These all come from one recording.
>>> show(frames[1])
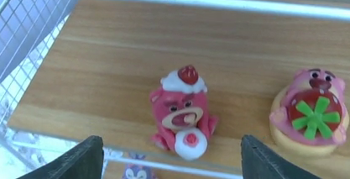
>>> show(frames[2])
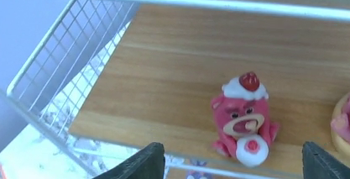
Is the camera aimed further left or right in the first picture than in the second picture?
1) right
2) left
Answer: 1
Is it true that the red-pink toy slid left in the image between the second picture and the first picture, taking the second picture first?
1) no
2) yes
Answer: 2
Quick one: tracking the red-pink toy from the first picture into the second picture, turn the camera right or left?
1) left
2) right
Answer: 2
